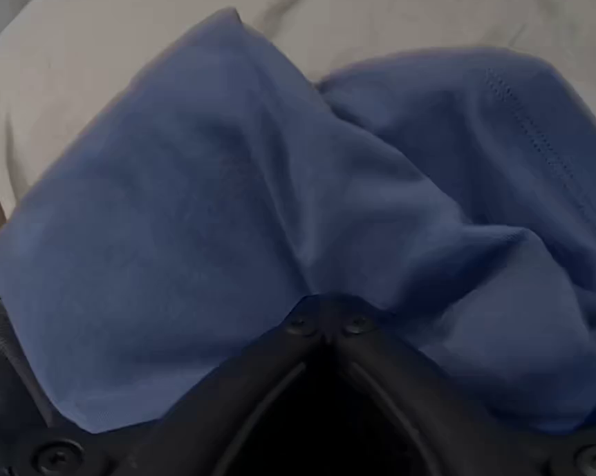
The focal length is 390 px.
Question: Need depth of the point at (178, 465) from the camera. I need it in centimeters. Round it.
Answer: 6 cm

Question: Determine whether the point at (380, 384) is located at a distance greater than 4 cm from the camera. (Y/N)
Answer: Y

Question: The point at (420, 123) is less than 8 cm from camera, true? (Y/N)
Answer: N

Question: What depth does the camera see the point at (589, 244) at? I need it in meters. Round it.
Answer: 0.09 m

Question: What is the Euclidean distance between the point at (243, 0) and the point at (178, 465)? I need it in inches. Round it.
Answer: 10 in

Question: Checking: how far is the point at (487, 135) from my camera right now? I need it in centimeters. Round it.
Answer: 11 cm

